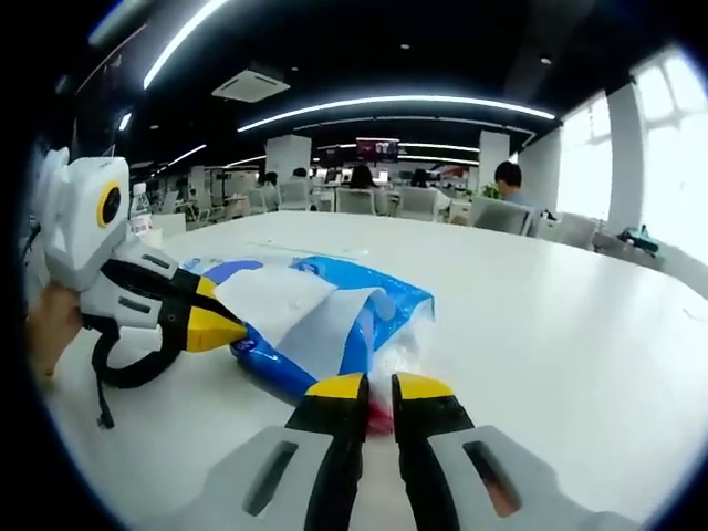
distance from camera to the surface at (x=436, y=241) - 57.8 centimeters
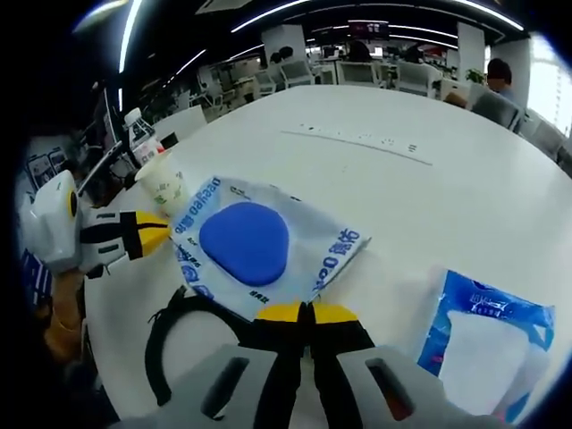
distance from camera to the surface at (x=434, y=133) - 29.4 centimeters
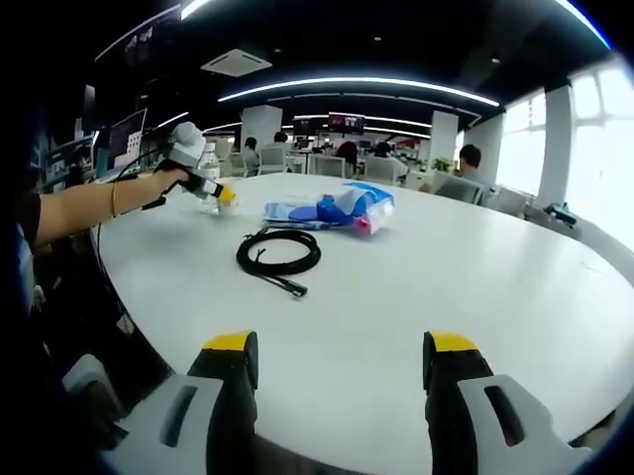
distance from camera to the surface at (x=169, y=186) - 29.7 centimeters
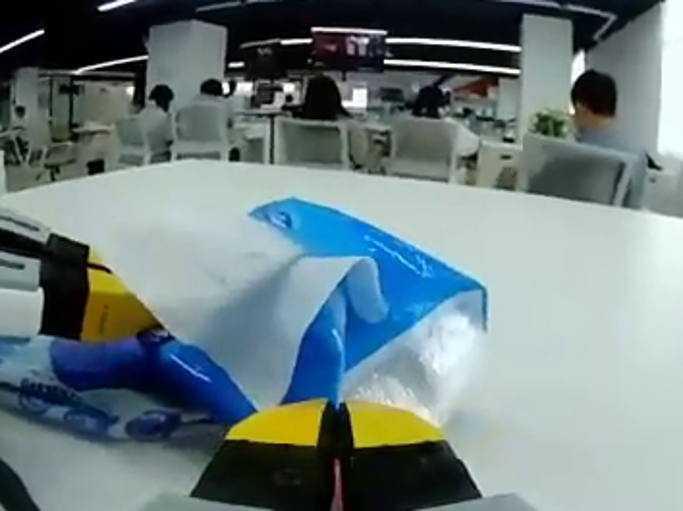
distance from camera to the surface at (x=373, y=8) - 463.7 centimeters
